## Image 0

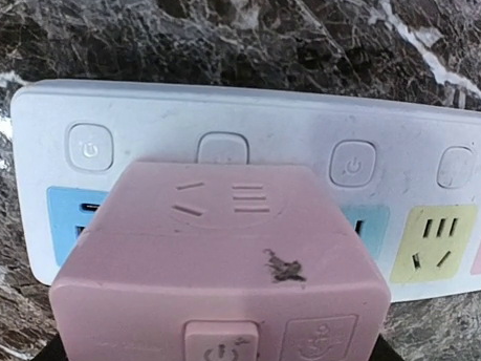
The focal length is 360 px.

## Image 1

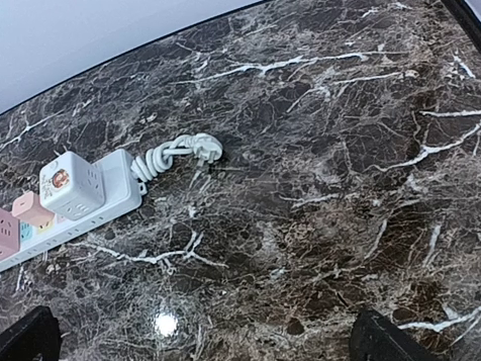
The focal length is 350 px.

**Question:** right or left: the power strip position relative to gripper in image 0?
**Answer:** right

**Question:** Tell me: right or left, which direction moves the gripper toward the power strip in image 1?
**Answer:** left

